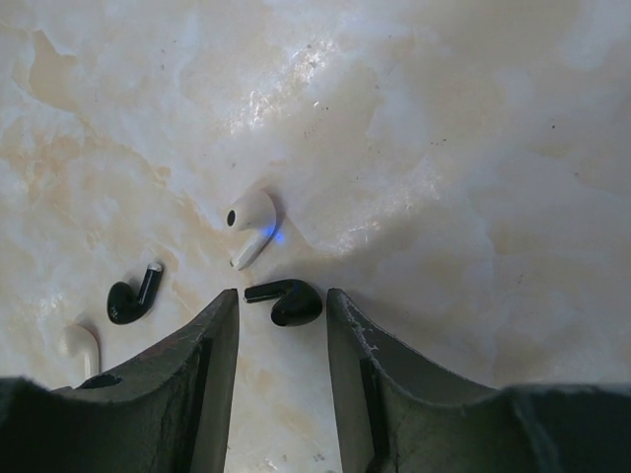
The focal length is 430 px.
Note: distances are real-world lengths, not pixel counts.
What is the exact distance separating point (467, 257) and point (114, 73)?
0.159m

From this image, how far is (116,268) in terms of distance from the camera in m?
0.188

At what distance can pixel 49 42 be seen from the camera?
189mm

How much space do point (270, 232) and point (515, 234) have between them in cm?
8.0

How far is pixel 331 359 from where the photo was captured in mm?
132

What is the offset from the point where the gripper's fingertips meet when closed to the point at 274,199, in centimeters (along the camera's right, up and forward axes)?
(-0.4, 3.5, 0.8)

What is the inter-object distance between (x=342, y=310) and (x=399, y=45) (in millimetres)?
85

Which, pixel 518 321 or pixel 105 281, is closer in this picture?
pixel 518 321

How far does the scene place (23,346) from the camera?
0.714 feet

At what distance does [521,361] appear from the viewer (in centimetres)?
13.3

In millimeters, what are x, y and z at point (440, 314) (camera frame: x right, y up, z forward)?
(40, -25, 140)

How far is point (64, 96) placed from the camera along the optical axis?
0.620 ft

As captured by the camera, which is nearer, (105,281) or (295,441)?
(295,441)

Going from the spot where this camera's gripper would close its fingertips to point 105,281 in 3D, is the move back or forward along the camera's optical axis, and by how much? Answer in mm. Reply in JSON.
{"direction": "forward", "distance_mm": 43}

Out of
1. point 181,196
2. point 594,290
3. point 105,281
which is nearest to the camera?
point 594,290

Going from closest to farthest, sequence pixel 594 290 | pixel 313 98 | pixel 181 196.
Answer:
pixel 594 290
pixel 313 98
pixel 181 196

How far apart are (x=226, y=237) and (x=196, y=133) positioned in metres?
0.043

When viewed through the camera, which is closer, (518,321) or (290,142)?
(518,321)

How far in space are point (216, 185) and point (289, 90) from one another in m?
0.046

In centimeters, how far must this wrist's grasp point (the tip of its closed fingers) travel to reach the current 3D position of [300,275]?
1.2

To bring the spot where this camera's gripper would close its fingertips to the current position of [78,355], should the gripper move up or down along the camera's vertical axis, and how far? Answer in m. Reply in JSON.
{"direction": "down", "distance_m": 0.034}

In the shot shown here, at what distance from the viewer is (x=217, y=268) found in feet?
0.553

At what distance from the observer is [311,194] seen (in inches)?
5.96

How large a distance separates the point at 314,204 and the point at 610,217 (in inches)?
3.46

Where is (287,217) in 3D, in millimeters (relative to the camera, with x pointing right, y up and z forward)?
(-10, 7, 155)

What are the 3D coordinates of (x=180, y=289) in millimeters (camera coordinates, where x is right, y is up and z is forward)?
(-57, -22, 176)

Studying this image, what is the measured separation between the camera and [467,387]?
71mm
